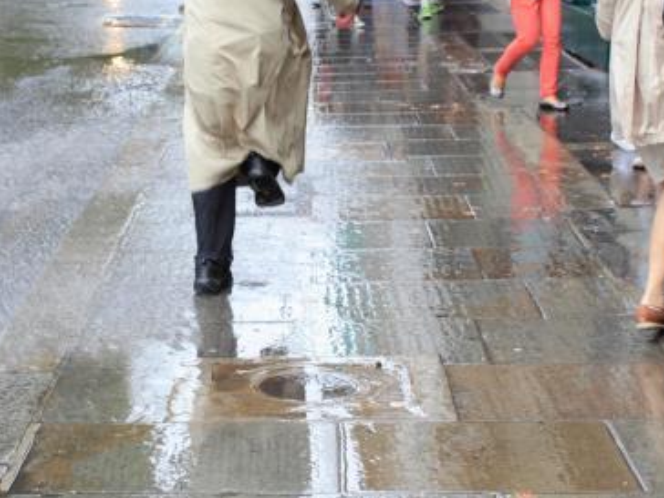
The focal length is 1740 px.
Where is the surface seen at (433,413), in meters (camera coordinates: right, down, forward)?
(0.33, 0.53, 5.75)

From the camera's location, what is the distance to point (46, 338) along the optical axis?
654 cm

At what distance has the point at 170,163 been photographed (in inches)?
417

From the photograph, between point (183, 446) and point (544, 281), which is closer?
point (183, 446)

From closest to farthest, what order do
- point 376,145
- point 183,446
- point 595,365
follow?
point 183,446
point 595,365
point 376,145

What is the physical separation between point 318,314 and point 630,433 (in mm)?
1798

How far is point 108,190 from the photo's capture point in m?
9.61

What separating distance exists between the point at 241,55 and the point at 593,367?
1.94 m

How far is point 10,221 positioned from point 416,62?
733cm

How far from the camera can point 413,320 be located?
6.95 metres

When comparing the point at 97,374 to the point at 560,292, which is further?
the point at 560,292

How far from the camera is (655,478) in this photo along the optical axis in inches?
202

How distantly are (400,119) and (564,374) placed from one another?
6.26m

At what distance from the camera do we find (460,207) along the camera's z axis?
919cm

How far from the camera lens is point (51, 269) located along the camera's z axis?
303 inches

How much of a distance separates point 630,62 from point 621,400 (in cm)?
139

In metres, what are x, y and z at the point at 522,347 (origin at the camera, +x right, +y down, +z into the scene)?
(0.71, 0.36, 6.55)

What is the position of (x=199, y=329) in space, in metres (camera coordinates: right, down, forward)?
(-0.52, 0.31, 6.77)

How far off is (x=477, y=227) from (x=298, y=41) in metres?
1.77

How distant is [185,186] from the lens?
9747 mm

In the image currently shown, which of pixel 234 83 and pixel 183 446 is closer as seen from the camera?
pixel 183 446

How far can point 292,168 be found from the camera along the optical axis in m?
7.32

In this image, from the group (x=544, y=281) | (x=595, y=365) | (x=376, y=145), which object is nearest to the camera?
(x=595, y=365)
